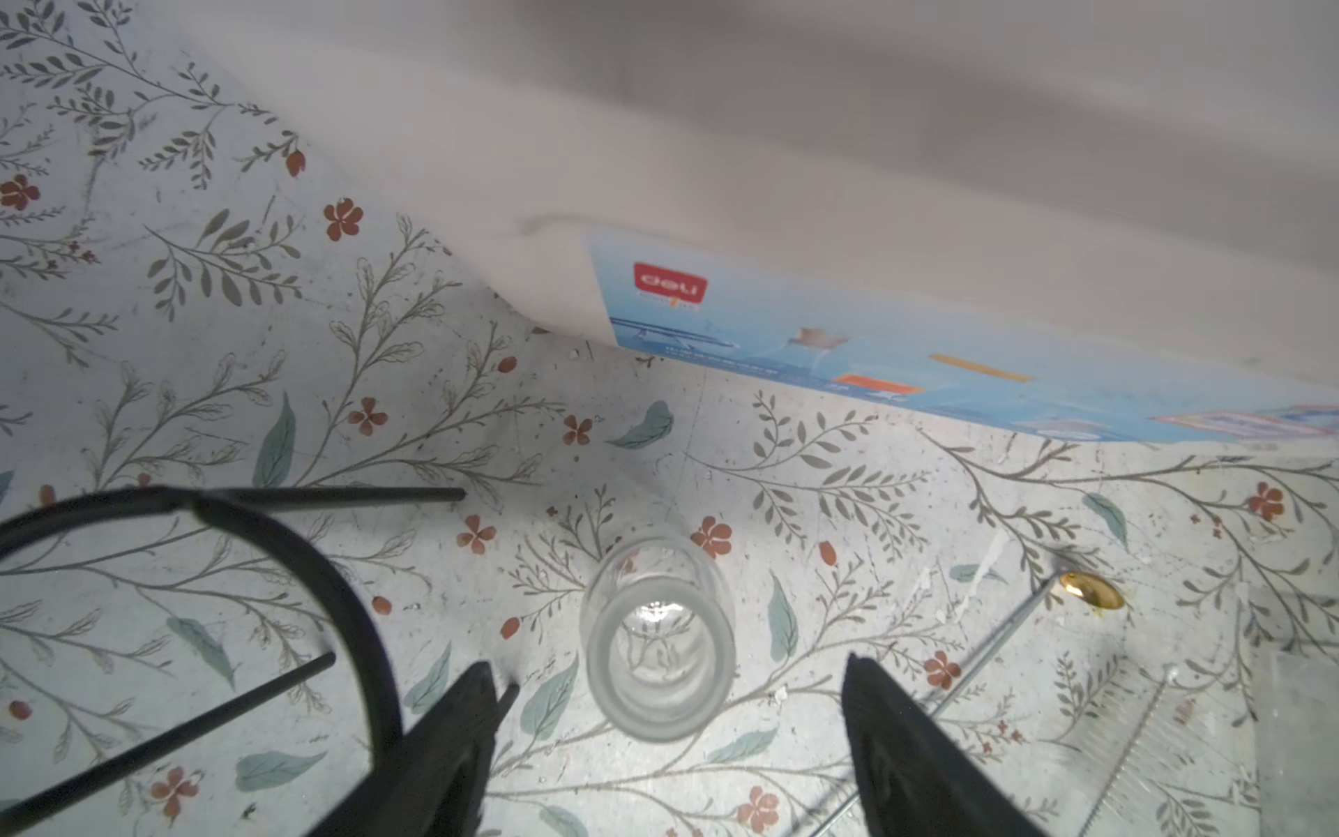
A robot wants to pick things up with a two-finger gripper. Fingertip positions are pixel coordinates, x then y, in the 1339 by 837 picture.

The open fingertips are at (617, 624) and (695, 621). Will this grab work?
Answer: No

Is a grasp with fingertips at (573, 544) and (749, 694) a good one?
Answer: Yes

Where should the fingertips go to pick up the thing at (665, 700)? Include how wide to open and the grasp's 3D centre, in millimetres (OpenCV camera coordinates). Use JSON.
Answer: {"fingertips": [[565, 628], [747, 617]], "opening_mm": 53, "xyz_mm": [-4, 56, 138]}

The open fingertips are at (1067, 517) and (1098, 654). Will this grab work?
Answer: Yes

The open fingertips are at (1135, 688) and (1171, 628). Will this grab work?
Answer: No

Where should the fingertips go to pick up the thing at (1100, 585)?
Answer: [[1055, 611], [1101, 559]]

